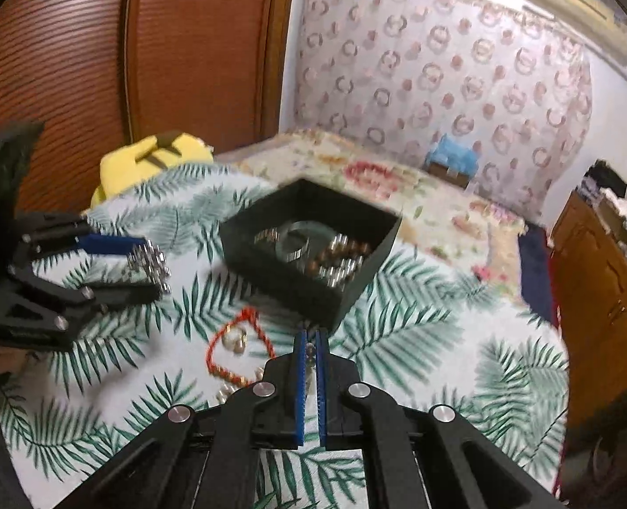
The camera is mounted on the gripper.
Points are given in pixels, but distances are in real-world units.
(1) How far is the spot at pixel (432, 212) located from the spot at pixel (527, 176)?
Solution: around 123.7 centimetres
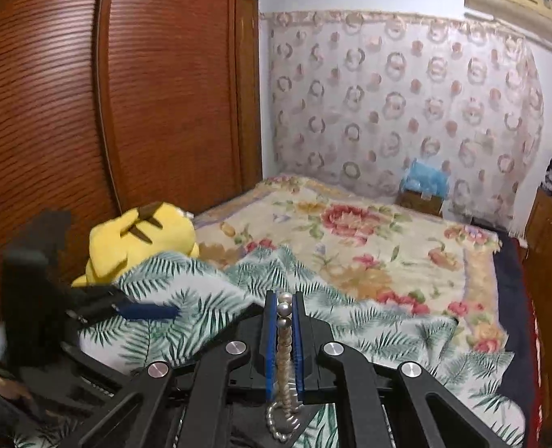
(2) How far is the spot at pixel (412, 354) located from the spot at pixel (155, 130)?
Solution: around 113.4 centimetres
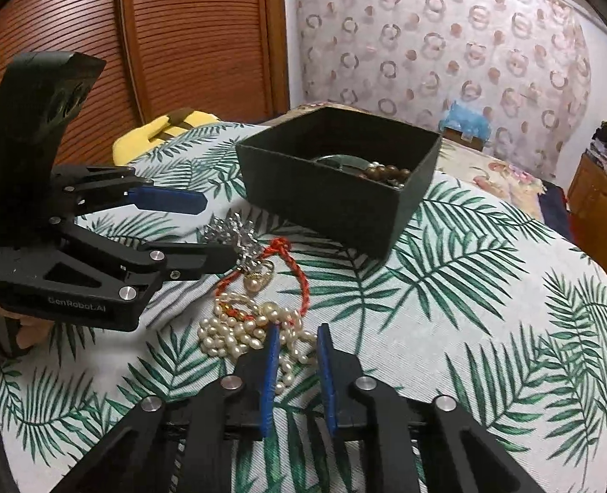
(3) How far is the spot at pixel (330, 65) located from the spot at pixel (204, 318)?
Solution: around 228.3 centimetres
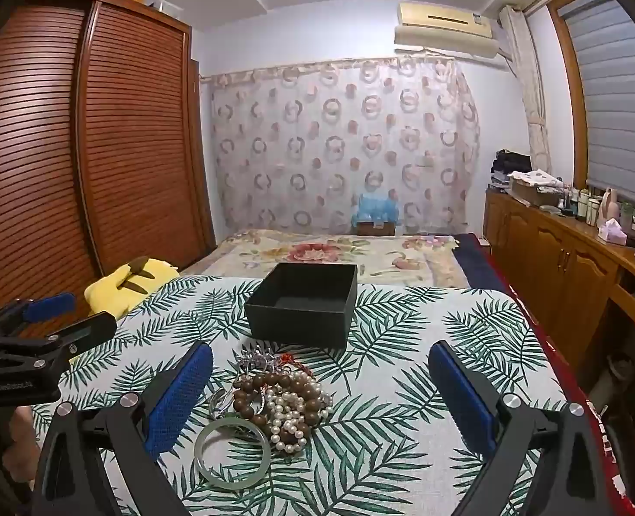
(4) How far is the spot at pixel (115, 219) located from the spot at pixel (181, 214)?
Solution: around 45.9 centimetres
